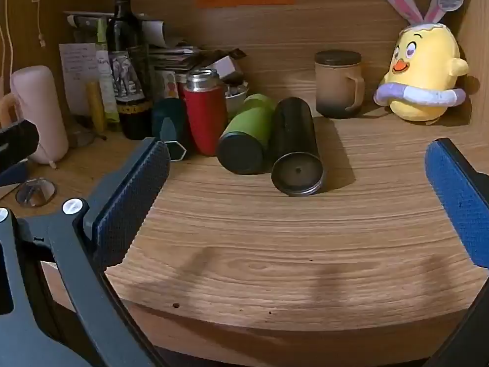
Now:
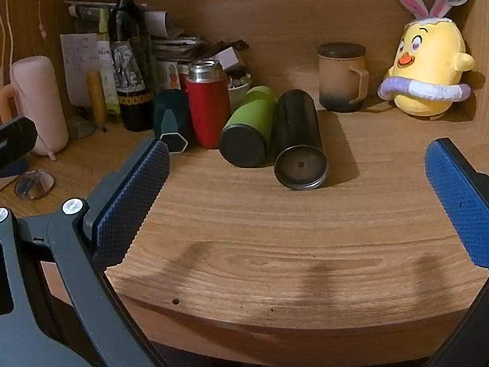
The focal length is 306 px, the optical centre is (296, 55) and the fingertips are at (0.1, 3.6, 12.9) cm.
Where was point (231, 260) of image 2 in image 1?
[230, 264]
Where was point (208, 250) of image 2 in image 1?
[208, 255]
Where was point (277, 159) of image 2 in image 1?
[273, 166]
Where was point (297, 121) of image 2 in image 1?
[294, 128]
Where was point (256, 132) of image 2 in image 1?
[253, 139]
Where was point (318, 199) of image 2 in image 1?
[315, 204]
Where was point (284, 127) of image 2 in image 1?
[282, 134]
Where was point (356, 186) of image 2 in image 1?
[353, 191]
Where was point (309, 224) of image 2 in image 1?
[307, 228]
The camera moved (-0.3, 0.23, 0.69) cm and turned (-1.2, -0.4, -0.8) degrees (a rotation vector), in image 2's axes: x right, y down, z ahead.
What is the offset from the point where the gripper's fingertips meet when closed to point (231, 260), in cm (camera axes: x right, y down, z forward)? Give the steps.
In image 1: (230, 264)
Lens distortion: too large to triangulate
Estimated depth ≈ 22.7 cm
Right of the camera ≈ -5.9 cm
Down from the camera ≈ 18.6 cm
From the fingertips = (right, down, depth) − fingertips = (-5.9, 18.6, 22.7) − (0.1, 3.6, 12.9) = (-6.0, 15.0, 9.8) cm
Between the fingers? no
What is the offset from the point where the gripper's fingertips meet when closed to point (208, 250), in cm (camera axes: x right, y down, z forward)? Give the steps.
In image 1: (208, 255)
Lens distortion: too large to triangulate
Estimated depth ≈ 23.7 cm
Right of the camera ≈ -8.2 cm
Down from the camera ≈ 18.4 cm
From the fingertips = (right, down, depth) − fingertips = (-8.2, 18.4, 23.7) − (0.1, 3.6, 12.9) = (-8.3, 14.8, 10.8) cm
Between the fingers? no
